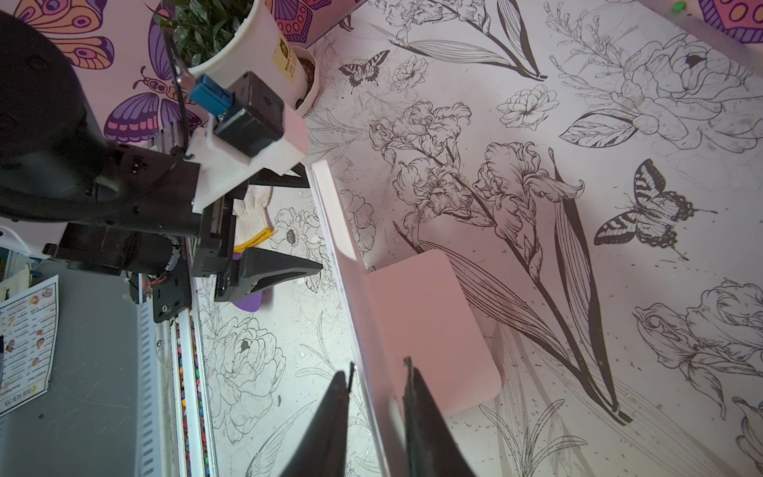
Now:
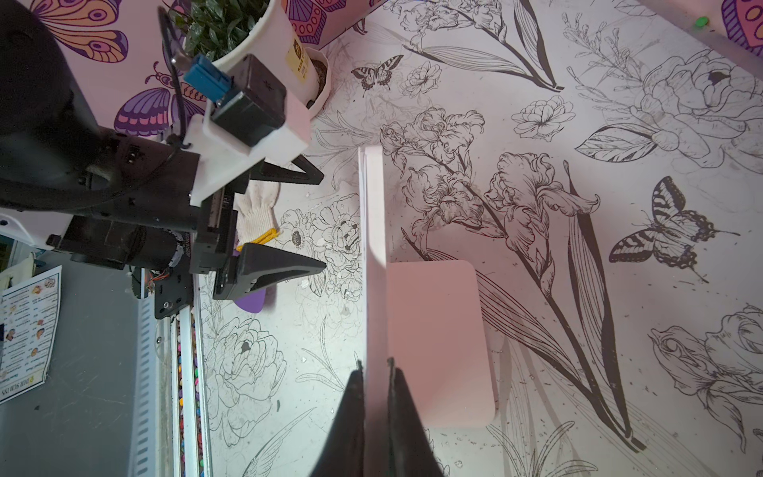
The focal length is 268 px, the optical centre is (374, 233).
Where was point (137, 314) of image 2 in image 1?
[136, 319]
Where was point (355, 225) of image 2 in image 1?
[348, 222]
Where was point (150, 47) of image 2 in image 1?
[137, 53]
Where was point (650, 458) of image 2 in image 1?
[636, 430]
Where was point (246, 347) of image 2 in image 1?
[245, 346]
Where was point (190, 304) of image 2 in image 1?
[188, 307]
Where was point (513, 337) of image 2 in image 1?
[504, 322]
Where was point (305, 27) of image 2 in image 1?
[292, 26]
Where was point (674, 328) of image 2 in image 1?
[657, 305]
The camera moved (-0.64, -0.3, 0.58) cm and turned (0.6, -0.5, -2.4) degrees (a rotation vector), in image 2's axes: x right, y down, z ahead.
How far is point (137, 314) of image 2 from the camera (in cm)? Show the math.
Match in image 1: (136, 319)
Lens distortion: small
Corrected for the turn = (136, 319) rotated by (-0.6, 0.5, 2.4) degrees = (136, 311)
Parallax in y = 311 − 314 = -3 px, too small to triangulate
Depth ≈ 45.5 cm
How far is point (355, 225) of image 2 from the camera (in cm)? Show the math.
Match in image 1: (348, 222)
Lens distortion: small
Corrected for the turn = (348, 222) rotated by (-0.6, 0.5, 2.4) degrees = (351, 224)
Parallax in x = 351 − 355 = -4 px, too small to triangulate
Depth ≈ 36.5 cm
